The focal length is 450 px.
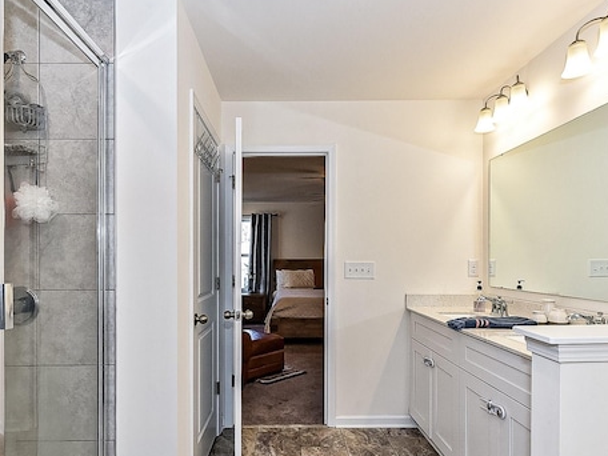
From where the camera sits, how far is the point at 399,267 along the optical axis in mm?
3270

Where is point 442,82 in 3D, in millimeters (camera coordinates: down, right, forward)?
(-930, 882, 3027)

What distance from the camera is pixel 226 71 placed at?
9.23ft

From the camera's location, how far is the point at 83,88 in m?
1.81

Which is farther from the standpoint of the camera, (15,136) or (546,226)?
(546,226)

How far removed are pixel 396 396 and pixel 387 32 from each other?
7.76ft

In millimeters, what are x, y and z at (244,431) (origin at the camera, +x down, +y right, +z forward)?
(1418, -415, 3016)

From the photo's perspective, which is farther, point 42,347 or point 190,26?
point 190,26

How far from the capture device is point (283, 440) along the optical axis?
9.44 feet

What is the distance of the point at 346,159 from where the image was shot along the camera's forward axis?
3316mm

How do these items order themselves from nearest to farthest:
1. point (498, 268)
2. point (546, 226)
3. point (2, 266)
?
1. point (2, 266)
2. point (546, 226)
3. point (498, 268)

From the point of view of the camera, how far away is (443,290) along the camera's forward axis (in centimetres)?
328

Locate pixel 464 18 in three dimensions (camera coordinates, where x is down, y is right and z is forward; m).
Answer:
(-0.99, 0.76, 2.26)

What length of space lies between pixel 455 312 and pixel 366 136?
1.38 m

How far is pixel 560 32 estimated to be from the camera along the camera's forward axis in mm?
2436

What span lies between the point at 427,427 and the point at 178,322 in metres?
1.81

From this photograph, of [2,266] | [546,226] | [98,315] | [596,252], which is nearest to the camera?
[2,266]

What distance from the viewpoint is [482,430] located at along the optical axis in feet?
6.68

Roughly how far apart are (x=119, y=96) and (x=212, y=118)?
1.01 m

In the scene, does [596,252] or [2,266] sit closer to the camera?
[2,266]

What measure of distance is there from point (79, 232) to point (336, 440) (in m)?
2.13

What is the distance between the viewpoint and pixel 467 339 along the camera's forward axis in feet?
7.35

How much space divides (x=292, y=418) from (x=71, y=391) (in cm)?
200
